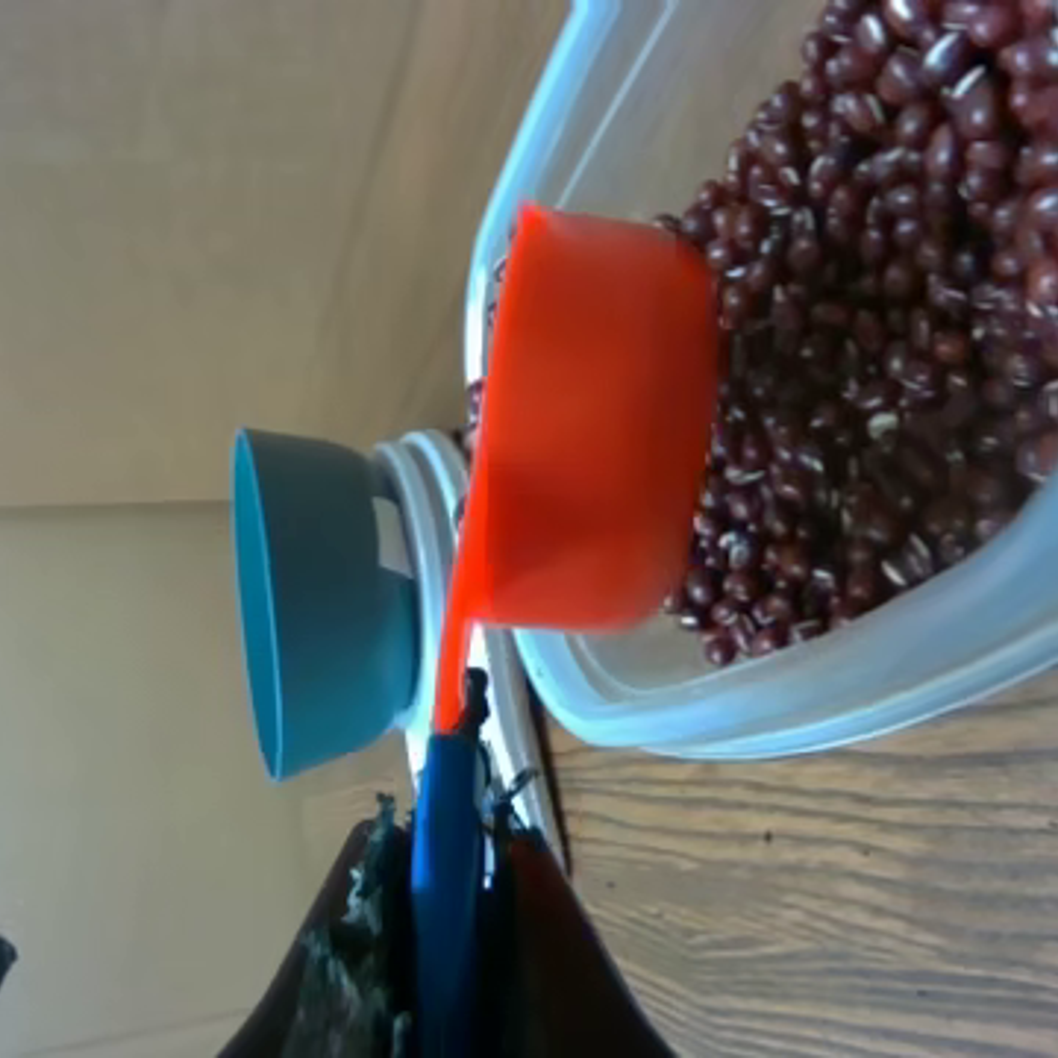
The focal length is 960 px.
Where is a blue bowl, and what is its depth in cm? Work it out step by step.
Location: (327, 589)
Opposite edges: (312, 438), (341, 755)
Size in the image = sqrt((341 - 312)^2 + (755 - 438)^2) = 318 px
Physical size ≈ 13.9 cm
Depth = focal length * physical size / size in the image = 960 * 13.9 / 318 = 42.0 cm
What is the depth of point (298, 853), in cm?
120.3
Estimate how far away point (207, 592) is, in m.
1.239
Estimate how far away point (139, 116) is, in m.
0.540
